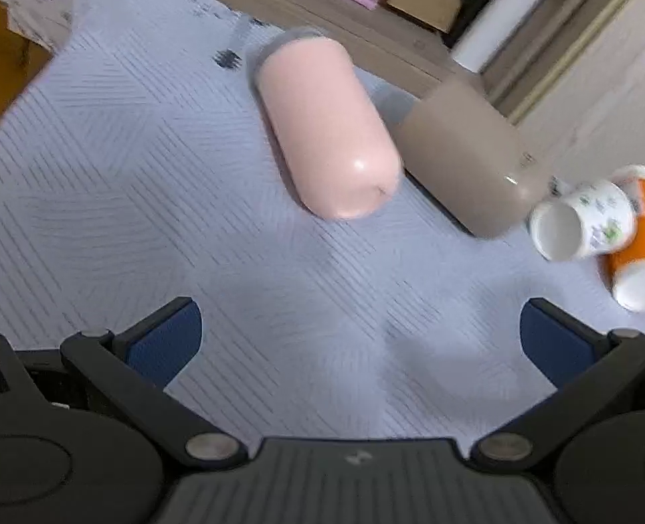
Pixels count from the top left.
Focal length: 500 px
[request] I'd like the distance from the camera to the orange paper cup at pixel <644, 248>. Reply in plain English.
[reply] I'd estimate 15.4 inches.
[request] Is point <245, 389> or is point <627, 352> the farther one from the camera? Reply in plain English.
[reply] Probably point <245, 389>.
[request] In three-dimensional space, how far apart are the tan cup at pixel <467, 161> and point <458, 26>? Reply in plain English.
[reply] About 21.8 inches.
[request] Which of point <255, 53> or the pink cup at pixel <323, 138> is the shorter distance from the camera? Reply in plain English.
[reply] That would be the pink cup at pixel <323, 138>.
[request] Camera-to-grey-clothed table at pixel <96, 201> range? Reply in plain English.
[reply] Close to 8.8 inches.
